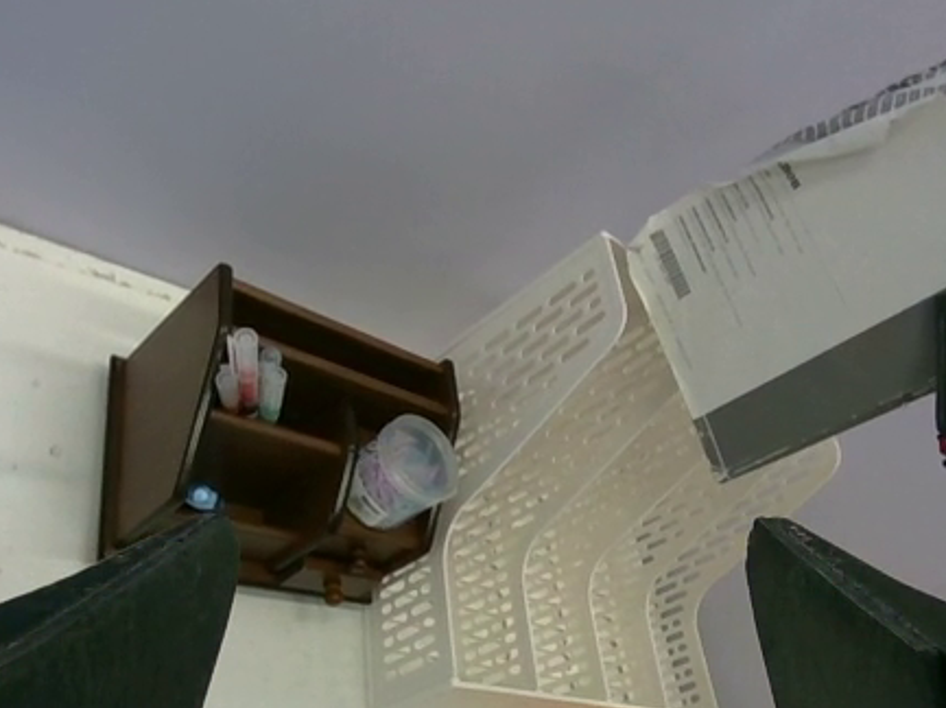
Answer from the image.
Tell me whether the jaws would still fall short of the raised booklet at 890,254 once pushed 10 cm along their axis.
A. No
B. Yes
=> B. Yes
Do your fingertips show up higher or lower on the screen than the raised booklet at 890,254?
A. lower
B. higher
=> A. lower
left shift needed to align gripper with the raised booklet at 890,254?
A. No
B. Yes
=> A. No
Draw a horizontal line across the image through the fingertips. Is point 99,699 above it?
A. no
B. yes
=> A. no
